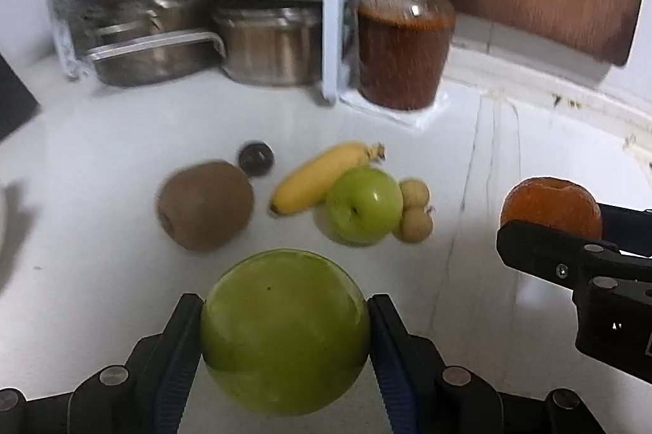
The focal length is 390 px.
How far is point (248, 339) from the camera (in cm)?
9.3
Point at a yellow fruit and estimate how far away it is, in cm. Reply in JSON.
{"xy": [413, 189], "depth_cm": 25.7}
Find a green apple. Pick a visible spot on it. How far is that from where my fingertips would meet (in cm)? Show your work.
Where the fingertips would meet: at (283, 304), depth ~ 13.1 cm
Green apple: at (283, 320), depth ~ 9.3 cm
Ahead = object depth - fingertip depth = 9.3 - 13.1 = -3.8 cm
Right of the fingertips ~ 0.0 cm
Down from the fingertips ~ -0.6 cm
Straight-line distance = sqrt(ahead**2 + right**2 + down**2) = sqrt((-3.8)**2 + 0.0**2 + (-0.6)**2) = 3.8 cm
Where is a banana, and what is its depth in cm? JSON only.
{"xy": [311, 181], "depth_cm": 26.3}
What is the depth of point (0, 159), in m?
0.349
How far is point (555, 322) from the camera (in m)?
0.191
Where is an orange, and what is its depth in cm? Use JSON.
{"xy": [549, 201], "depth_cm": 12.9}
